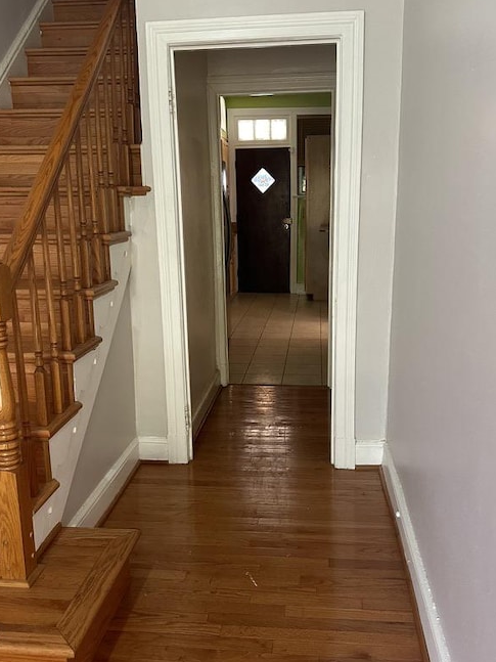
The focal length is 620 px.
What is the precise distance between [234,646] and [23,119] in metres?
2.87

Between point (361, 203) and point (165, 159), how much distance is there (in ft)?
3.09

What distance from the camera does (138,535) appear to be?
2241mm

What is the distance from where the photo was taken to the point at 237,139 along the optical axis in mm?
8058

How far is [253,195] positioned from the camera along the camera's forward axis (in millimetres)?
8168

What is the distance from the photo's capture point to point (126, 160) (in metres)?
2.93

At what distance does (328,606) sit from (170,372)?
145cm

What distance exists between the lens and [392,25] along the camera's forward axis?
272 centimetres

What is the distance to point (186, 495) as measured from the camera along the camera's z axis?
291 cm

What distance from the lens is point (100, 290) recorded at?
8.43 ft

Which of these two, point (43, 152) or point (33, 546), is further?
point (43, 152)

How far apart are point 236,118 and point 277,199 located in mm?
1138

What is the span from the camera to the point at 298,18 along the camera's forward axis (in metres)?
2.74

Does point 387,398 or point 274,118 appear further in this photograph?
point 274,118

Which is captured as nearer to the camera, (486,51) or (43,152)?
(486,51)

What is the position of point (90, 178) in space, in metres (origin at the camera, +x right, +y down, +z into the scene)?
(-0.63, -0.61, 2.50)

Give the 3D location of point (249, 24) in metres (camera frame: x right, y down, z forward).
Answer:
(0.00, -1.35, 2.77)

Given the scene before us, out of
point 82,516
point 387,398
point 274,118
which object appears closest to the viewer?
point 82,516

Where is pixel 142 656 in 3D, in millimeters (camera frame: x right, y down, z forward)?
(-321, 992, 1901)

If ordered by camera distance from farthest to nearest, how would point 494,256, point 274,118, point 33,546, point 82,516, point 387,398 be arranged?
point 274,118, point 387,398, point 82,516, point 33,546, point 494,256

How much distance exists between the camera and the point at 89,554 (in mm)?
2063

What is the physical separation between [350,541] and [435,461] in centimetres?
81

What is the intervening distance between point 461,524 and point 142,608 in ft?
3.84
